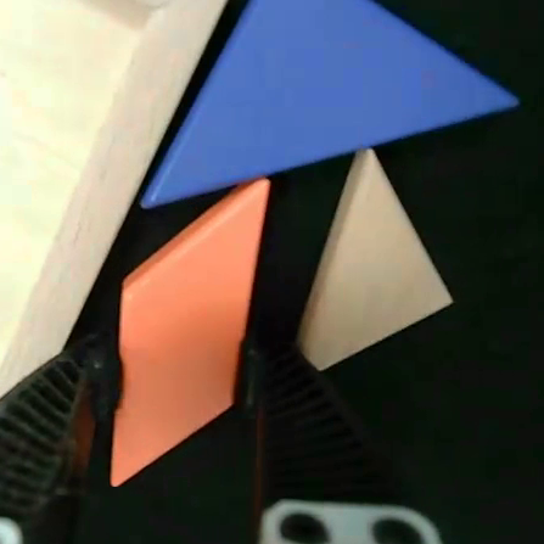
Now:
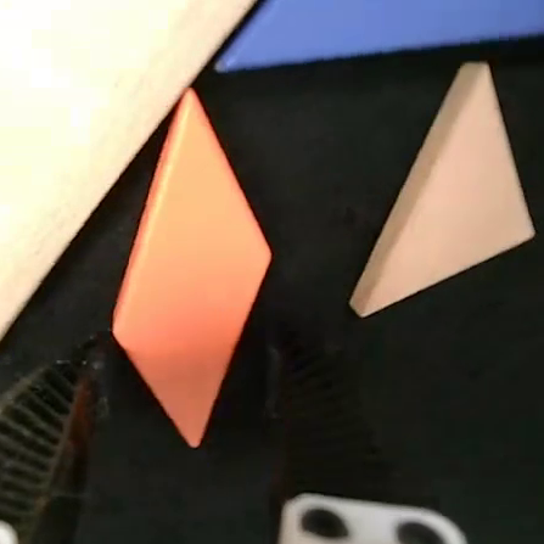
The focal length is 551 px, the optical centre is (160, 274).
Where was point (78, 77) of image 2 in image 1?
[26, 233]
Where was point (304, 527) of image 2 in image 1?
on the gripper
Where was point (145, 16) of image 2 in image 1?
[70, 173]
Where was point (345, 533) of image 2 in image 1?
on the gripper
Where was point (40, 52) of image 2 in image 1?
out of view
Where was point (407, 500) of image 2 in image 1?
on the gripper
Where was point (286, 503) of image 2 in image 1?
on the gripper
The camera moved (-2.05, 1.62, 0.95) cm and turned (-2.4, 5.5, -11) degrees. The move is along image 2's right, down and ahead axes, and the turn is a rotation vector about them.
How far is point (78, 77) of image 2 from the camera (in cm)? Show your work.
In image 1: (26, 233)
Lens distortion: small
Corrected for the turn = (26, 233) rotated by (2.4, -5.5, 11) degrees = (-19, 177)
Disparity in y = 177 - 77 = 100 px
Pixels from centre = 177 - 274 = -97 px
Depth = (focal length * move down - pixels from centre * move ahead) / disparity = (551 * 1.62 - (-97) * 0.95) / 100 = (892.62 - (-92.15)) / 100 = 984.77 / 100 = 9.8 cm
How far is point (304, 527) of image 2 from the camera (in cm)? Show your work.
In image 1: it moves with the camera, so can't triangulate
Depth by eye ~ 7.5 cm
